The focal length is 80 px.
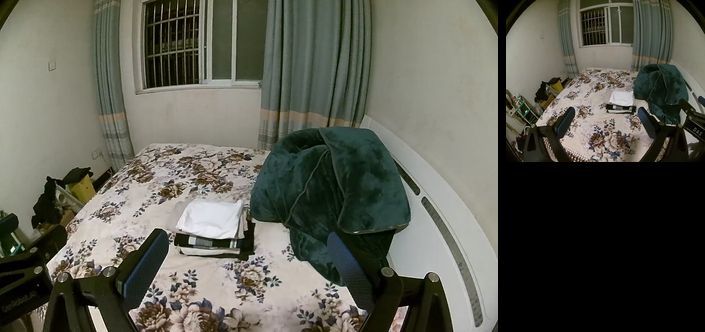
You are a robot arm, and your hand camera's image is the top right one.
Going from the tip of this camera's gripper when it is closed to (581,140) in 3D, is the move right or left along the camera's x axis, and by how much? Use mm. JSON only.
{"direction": "left", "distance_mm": 205}

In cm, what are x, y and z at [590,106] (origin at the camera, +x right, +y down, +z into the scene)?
(-16.6, 25.3, 82.4)

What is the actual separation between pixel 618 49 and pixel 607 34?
0.471 meters

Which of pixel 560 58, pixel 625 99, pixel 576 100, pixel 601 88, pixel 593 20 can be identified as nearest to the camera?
pixel 625 99

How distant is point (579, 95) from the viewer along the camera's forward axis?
0.968m

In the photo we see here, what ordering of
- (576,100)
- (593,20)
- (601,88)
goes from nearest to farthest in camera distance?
(576,100)
(601,88)
(593,20)

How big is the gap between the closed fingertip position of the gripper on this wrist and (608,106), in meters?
0.617

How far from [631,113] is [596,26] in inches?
76.29

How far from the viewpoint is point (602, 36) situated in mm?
1565

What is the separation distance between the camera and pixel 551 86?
1445 millimetres

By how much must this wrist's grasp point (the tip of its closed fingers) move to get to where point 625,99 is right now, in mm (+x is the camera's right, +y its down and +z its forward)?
(183, 107, 543)

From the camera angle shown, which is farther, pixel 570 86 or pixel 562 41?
pixel 562 41

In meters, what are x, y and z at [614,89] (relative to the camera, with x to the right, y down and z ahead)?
(0.120, 0.070, 1.054)

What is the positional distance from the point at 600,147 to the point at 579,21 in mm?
2346

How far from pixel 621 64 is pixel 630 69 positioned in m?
0.230

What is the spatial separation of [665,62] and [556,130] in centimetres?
179.1

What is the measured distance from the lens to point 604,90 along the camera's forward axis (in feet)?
3.417

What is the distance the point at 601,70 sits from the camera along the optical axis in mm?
1517

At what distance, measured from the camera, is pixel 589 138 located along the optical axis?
0.524 m

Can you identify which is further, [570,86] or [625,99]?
[570,86]

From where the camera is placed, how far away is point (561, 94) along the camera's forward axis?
100.8 cm

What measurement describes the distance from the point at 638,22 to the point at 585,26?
1.327m

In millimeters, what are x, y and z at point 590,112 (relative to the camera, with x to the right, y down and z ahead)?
(-162, 303, 755)

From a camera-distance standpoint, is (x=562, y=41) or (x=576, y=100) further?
(x=562, y=41)

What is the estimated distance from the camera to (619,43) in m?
1.455

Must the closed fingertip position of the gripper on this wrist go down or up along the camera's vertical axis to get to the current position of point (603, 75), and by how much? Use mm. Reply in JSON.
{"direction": "up", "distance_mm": 184}

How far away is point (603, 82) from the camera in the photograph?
120.0 cm
